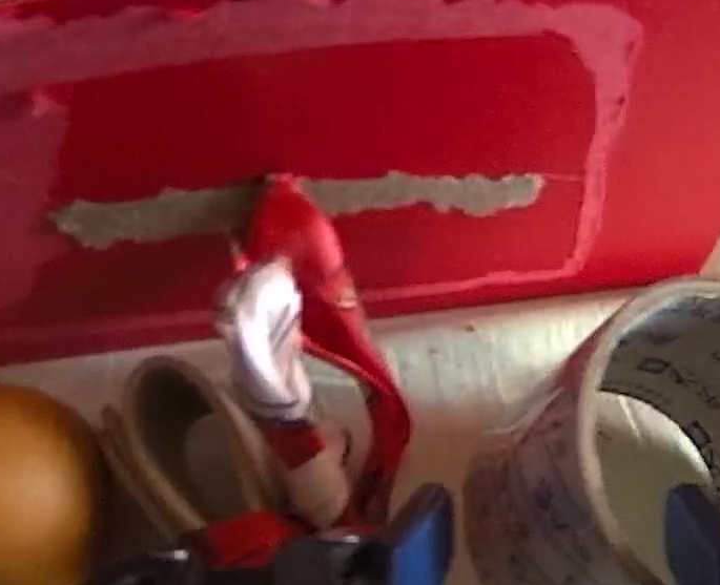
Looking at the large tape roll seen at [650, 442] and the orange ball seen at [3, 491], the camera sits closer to the orange ball.
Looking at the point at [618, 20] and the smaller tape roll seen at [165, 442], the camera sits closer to the point at [618, 20].
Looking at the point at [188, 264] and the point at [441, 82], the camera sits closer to the point at [441, 82].
